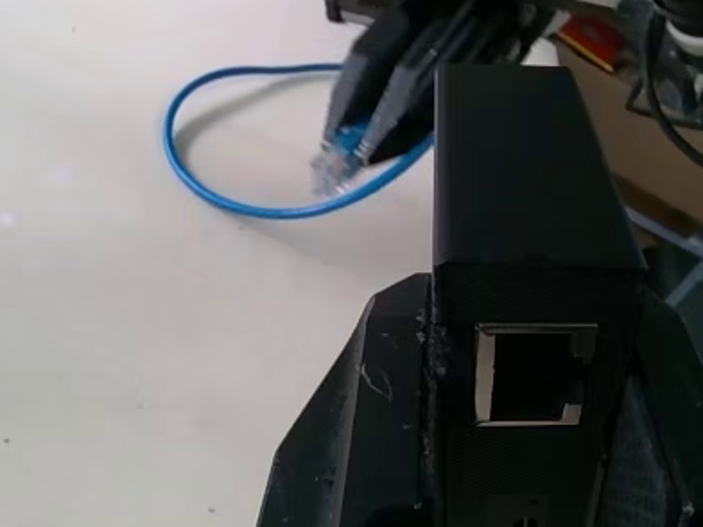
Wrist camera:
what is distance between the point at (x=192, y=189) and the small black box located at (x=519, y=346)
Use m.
0.29 metres
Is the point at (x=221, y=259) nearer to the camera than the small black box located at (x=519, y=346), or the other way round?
the small black box located at (x=519, y=346)
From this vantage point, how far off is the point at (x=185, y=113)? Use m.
0.39 metres
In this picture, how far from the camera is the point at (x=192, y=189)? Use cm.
35 centimetres
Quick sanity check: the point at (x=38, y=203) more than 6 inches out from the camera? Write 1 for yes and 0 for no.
1
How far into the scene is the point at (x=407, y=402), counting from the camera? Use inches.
3 inches
